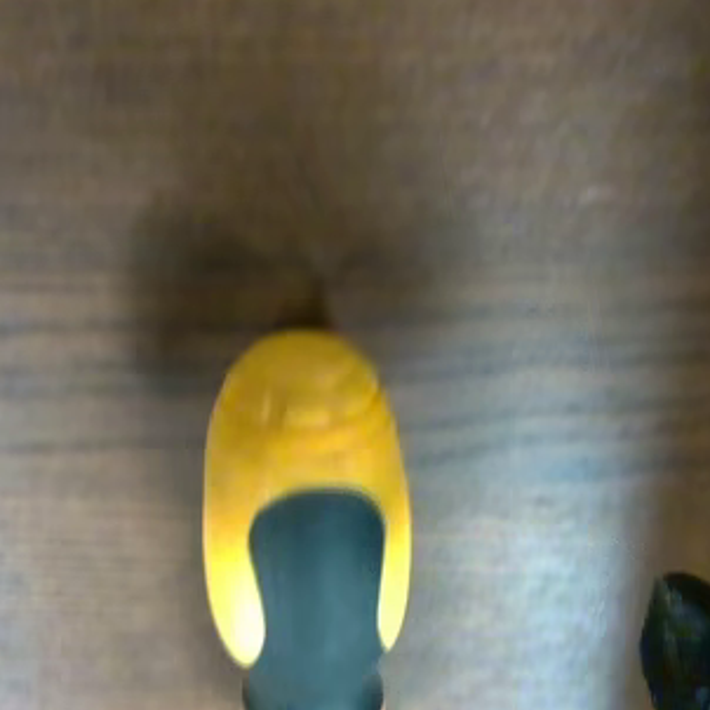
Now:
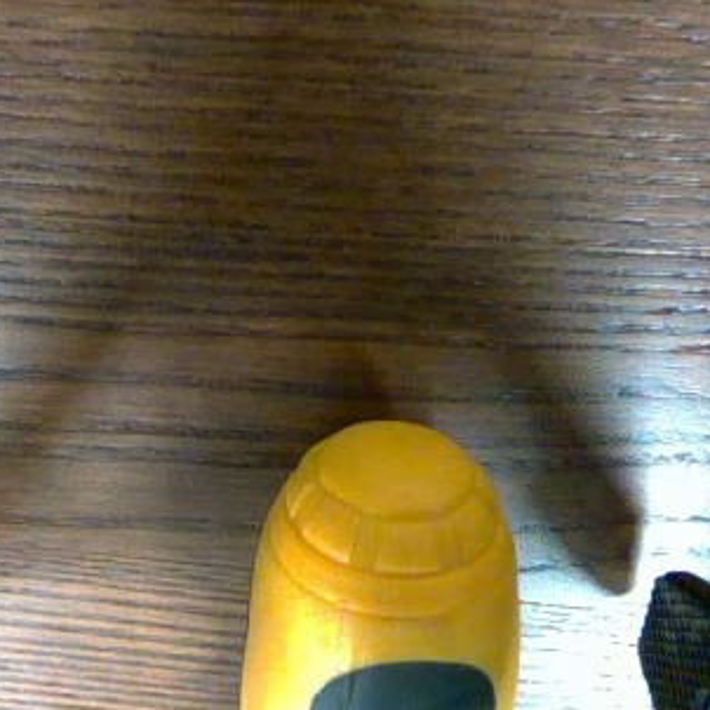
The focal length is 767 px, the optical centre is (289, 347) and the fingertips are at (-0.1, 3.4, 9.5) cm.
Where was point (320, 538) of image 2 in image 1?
[245, 412]
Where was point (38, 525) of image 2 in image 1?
[43, 453]
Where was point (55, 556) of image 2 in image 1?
[57, 478]
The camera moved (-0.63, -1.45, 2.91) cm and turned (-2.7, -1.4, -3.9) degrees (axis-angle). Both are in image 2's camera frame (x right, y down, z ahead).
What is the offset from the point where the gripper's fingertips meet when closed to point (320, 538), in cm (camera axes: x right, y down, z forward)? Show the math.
In image 1: (245, 412)
Lens distortion: small
Without the rotation = (245, 412) rotated by (2.7, 1.4, 3.9) degrees = (261, 373)
Parallax in y = 373 - 538 = -165 px
Pixels from centre = 373 - 347 = 26 px
Depth = (focal length * move down - pixels from centre * move ahead) / parallax = (767 * (-1.45) - 26 * 2.91) / (-165) = (-1112.15 - 75.66) / (-165) = -1187.81 / (-165) = 7.2 cm
Right of the camera = (x - centre x) * depth / focal length = (320 - 289) * 7.2 / 767 = 0.3 cm
Down from the camera = (y - centre y) * depth / focal length = (538 - 347) * 7.2 / 767 = 1.8 cm
Offset = (right, down, depth) - fingertips = (0.3, 1.8, 7.2) - (-0.1, 3.4, 9.5) = (0.4, -1.6, -2.3) cm
Would closing now pinch that exact spot? no
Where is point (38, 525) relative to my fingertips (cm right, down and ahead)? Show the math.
In image 1: (43, 453)
Lens distortion: small
Without the rotation = (43, 453) rotated by (2.7, 1.4, 3.9) degrees = (59, 400)
Parallax in y = 400 - 525 = -125 px
Pixels from centre = 400 - 347 = 53 px
Depth = (focal length * move down - pixels from centre * move ahead) / parallax = (767 * (-1.45) - 53 * 2.91) / (-125) = (-1112.15 - 154.23) / (-125) = -1266.38 / (-125) = 10.1 cm
Right of the camera = (x - centre x) * depth / focal length = (38 - 289) * 10.1 / 767 = -3.3 cm
Down from the camera = (y - centre y) * depth / focal length = (525 - 347) * 10.1 / 767 = 2.3 cm
Offset = (right, down, depth) - fingertips = (-3.3, 2.3, 10.1) - (-0.1, 3.4, 9.5) = (-3.2, -1.1, 0.6) cm
Would closing now pinch that exact spot? maybe
